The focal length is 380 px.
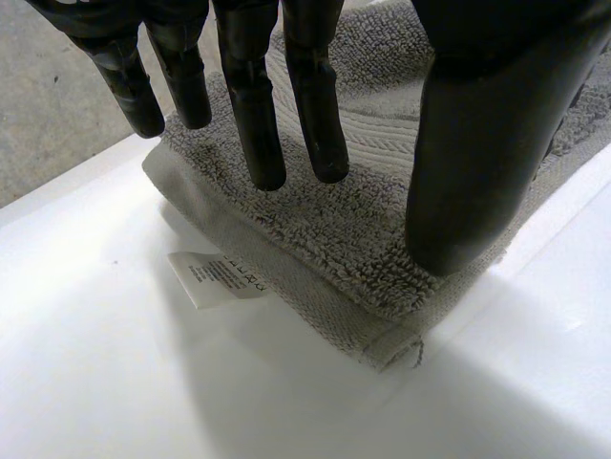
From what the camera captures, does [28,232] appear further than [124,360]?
Yes

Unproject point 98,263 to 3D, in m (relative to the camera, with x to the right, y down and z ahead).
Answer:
(-0.113, 0.017, 0.202)

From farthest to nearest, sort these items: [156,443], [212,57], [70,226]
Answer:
1. [212,57]
2. [70,226]
3. [156,443]

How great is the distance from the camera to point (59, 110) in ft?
1.566

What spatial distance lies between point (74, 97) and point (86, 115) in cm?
2.5

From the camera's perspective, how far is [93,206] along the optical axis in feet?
0.976

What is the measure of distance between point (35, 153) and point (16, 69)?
0.325ft

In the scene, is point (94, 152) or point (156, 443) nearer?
point (156, 443)

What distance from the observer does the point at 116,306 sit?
16.1 centimetres

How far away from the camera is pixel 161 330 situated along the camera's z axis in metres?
0.137

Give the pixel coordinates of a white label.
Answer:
(215, 277)

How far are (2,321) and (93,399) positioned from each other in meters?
0.110

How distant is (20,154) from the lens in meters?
0.471

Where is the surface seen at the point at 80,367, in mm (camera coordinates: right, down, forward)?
(-83, 50, 137)

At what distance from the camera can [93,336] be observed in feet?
0.493

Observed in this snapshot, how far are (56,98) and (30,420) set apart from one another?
475 millimetres

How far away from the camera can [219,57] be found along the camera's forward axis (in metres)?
0.553

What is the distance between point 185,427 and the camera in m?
0.100
